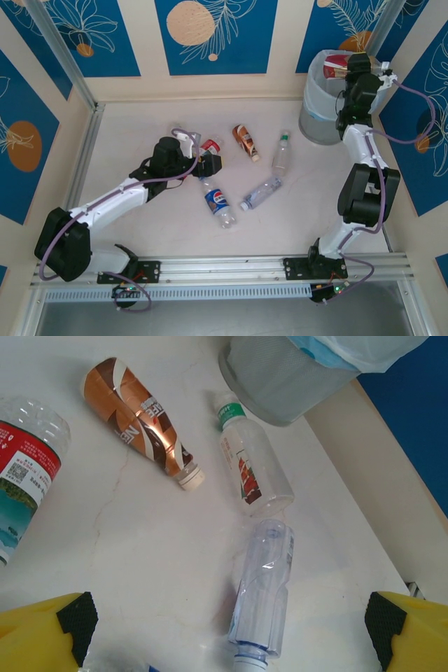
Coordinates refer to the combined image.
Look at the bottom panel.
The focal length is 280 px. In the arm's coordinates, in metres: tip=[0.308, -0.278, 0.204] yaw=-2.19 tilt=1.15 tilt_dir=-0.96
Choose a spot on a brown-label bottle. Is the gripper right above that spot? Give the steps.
Brown-label bottle: pixel (140, 414)
Where the gripper would land: (93, 651)
Error right in the image ≈ -0.020 m (measured in the arm's xy plane; from this camera angle, the point appears right of the landing spot)
Error up in the image ≈ 0.216 m
Image right, in the arm's axes = (cos(yaw), sin(yaw)) = (cos(-2.19), sin(-2.19)) = (-0.580, -0.814)
Image up, in the arm's axes = (-sin(yaw), cos(yaw)) = (0.814, -0.580)
Move = error right × image right + error up × image up = -0.020 × (-0.580, -0.814) + 0.216 × (0.814, -0.580) = (0.187, -0.109) m
Target = tip + move = (0.308, -0.278) + (0.187, -0.109) = (0.495, -0.387) m
Length of the move = √(0.187² + (-0.109)²) = 0.216 m
Lined up (within 0.02 m)? 0.216 ≥ 0.02, so no
